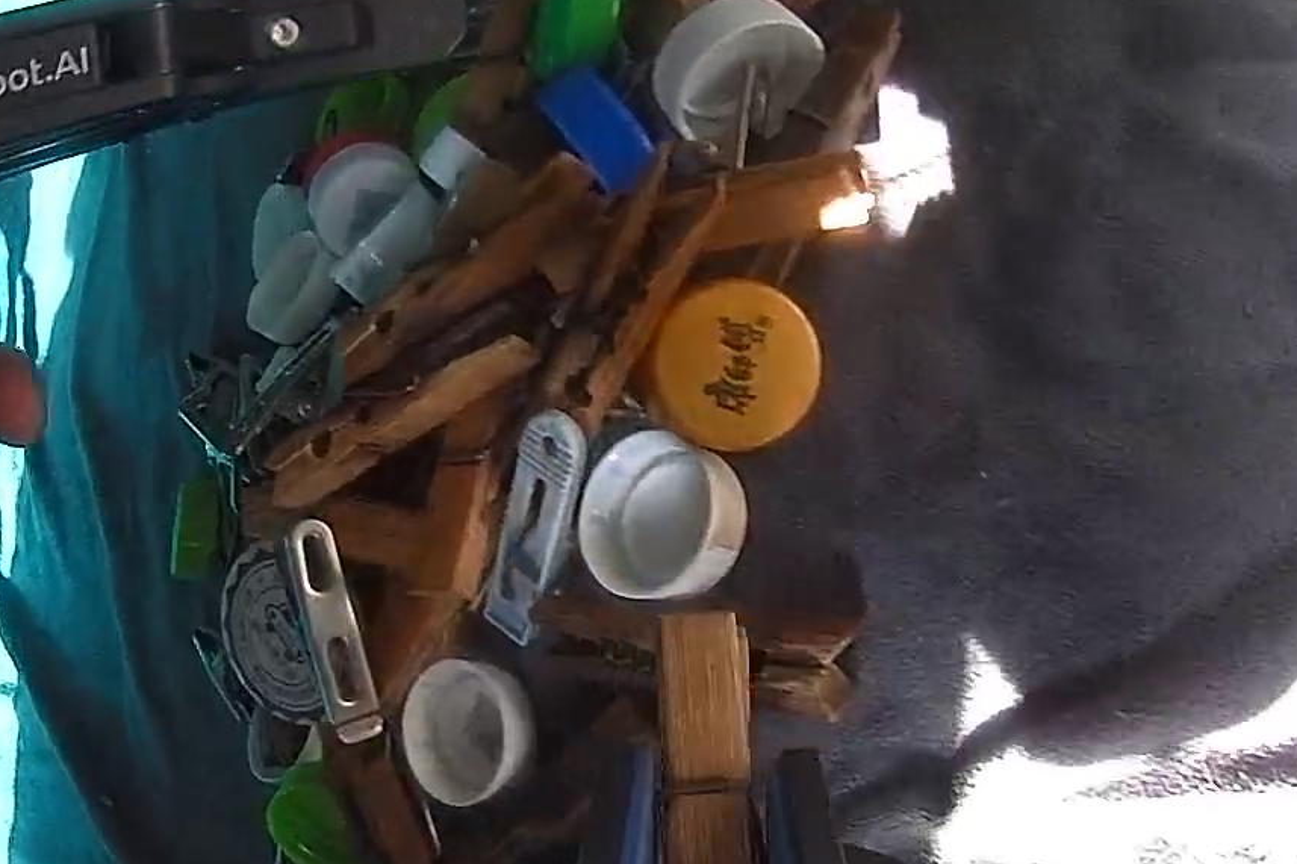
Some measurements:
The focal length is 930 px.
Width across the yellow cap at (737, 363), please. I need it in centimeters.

2.7cm

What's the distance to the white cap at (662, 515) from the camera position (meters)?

0.153m

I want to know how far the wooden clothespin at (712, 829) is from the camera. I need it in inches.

4.6in

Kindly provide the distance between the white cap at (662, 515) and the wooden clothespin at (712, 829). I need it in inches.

2.2in

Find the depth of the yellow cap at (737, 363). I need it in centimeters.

14.4cm

